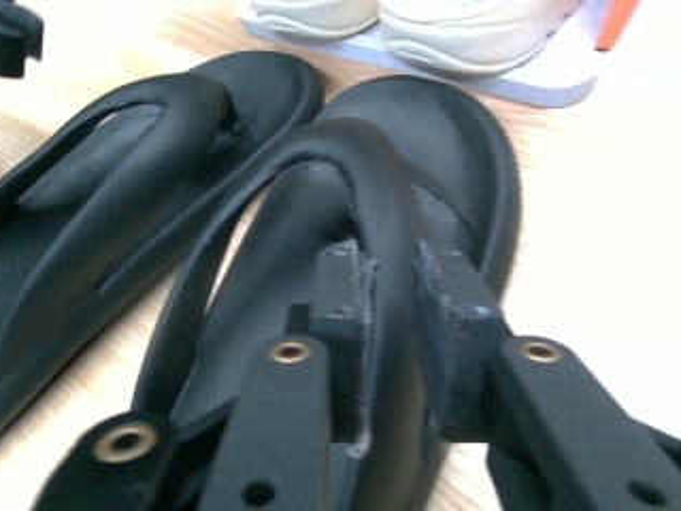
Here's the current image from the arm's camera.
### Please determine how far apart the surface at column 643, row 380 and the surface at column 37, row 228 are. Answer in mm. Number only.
281

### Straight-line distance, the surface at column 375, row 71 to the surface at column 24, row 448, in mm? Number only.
261

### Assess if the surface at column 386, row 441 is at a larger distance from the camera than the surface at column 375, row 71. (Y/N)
N

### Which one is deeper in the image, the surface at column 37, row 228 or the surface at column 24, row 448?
surface at column 37, row 228

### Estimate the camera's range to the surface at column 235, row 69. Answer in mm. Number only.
273

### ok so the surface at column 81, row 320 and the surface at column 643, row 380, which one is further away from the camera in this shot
surface at column 81, row 320

